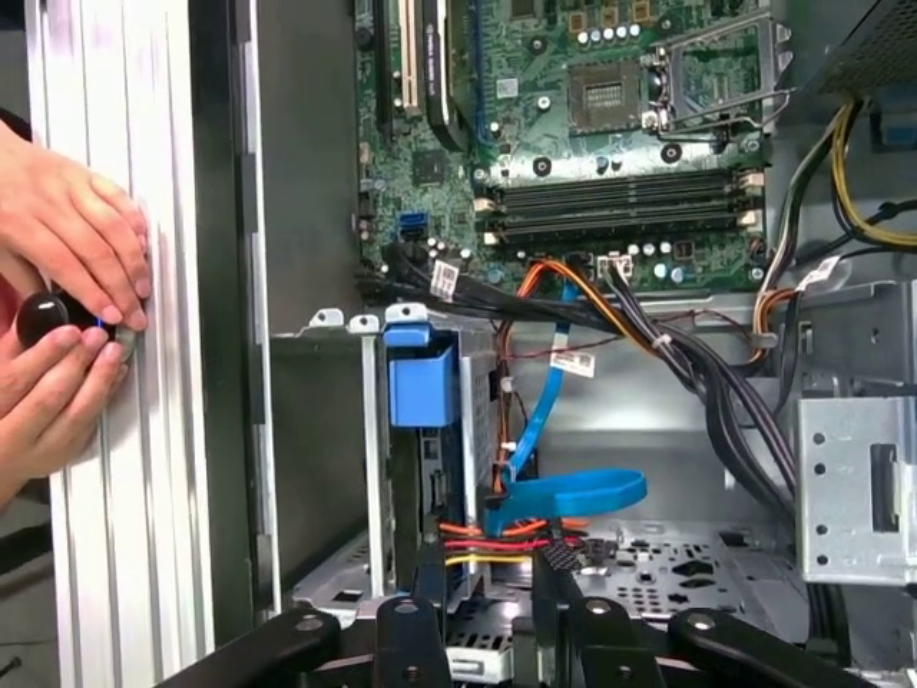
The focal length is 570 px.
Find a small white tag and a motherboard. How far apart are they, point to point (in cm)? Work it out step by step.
Small white tag: at (444, 280), depth ≈ 29.2 cm
Motherboard: at (520, 136), depth ≈ 35.2 cm
Offset across the image ≈ 10.7 cm
Depth offset = 35.2 − 29.2 = 6.0 cm
Distance = √(offset across the image² + depth offset²) = √(10.7² + 6.0²) = 12.3 cm
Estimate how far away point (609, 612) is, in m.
0.11
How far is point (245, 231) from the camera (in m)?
0.23
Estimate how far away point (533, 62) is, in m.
0.35
